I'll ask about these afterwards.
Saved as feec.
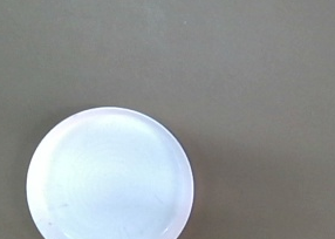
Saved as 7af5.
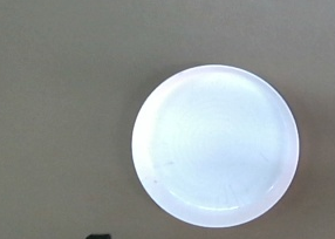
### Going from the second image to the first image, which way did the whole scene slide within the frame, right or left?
left

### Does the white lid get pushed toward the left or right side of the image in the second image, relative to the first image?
right

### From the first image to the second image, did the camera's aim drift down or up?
down

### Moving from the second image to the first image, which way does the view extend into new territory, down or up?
up

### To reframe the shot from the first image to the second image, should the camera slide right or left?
left

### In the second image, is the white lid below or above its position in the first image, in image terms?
above

